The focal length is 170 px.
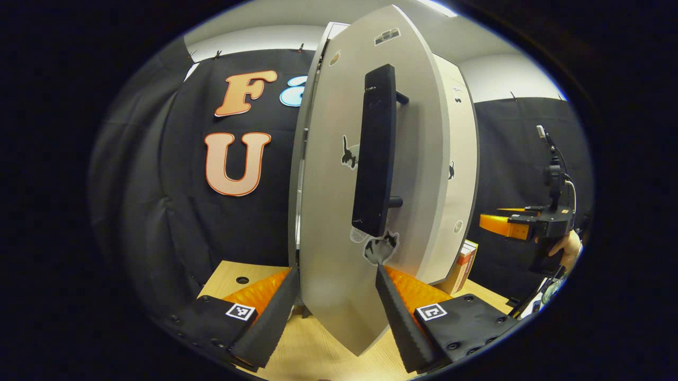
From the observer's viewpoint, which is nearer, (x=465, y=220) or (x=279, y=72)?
(x=465, y=220)

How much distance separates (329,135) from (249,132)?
591mm

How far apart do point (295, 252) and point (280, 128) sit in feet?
1.987

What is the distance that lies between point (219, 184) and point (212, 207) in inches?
5.42

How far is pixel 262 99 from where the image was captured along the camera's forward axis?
63.7 centimetres

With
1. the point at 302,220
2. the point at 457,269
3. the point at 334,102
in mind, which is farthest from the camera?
the point at 457,269

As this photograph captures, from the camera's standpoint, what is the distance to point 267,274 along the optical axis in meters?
0.659

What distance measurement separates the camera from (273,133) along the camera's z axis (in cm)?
67.0

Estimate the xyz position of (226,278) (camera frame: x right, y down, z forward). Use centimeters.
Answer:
(-49.6, 43.1, 53.9)

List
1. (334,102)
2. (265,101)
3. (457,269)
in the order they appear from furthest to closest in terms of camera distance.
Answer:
(265,101), (457,269), (334,102)

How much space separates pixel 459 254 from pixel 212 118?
1216 mm

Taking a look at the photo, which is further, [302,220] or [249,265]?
[249,265]

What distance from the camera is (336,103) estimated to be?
0.225 metres

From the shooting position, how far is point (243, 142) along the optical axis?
2.087 ft

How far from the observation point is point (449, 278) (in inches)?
18.67

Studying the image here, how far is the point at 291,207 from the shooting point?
32.0cm

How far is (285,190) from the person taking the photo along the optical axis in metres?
0.726

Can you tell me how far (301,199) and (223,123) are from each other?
0.656 meters

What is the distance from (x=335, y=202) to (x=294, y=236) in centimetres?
16.0

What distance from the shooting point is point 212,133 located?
0.580 m

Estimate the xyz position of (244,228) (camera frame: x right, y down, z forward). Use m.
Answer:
(-0.450, 0.193, 0.704)

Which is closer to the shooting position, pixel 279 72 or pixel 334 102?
pixel 334 102

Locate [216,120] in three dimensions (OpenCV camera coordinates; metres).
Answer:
(-0.574, -0.384, 0.577)
